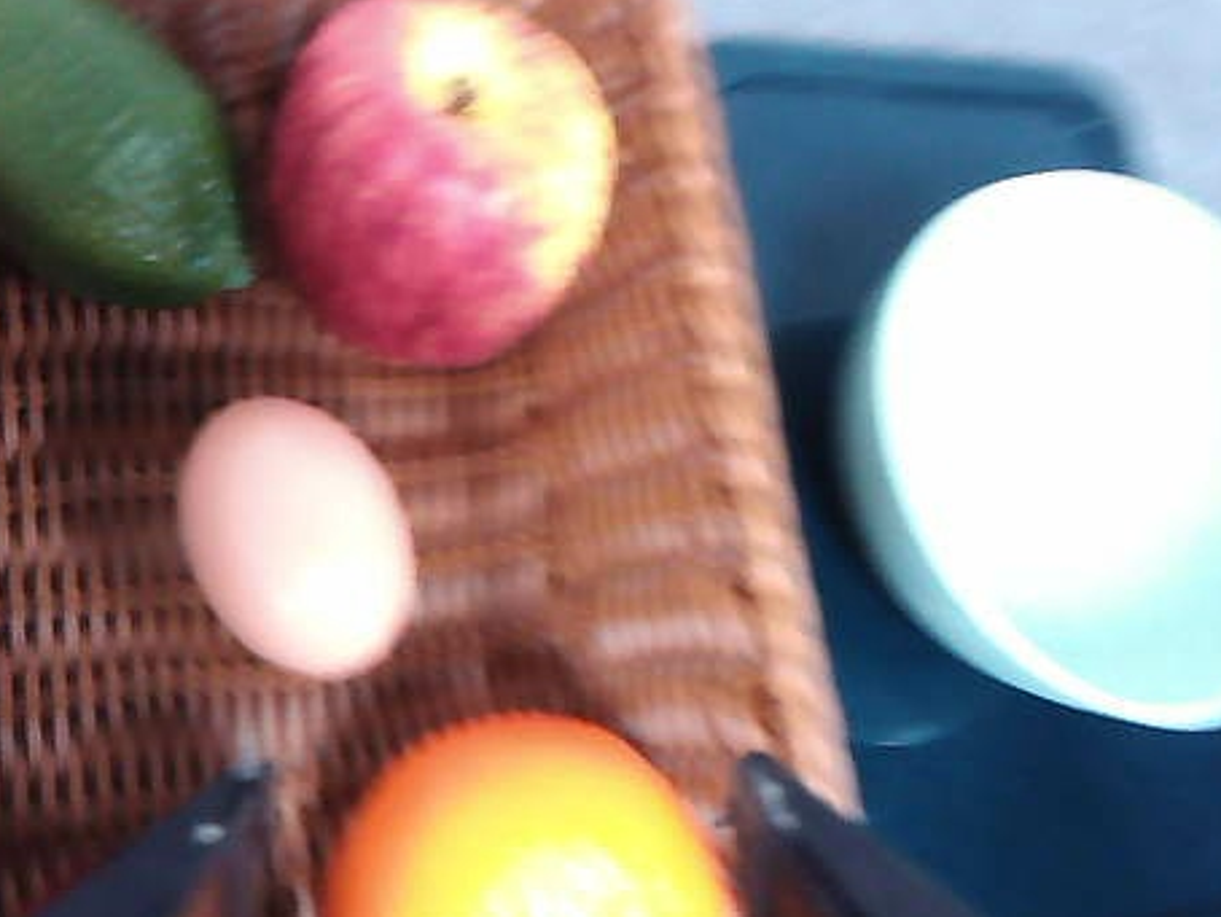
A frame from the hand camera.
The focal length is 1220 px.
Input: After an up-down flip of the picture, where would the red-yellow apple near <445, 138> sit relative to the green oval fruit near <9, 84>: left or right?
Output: right
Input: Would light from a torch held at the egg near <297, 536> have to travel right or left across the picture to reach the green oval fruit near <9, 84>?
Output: left
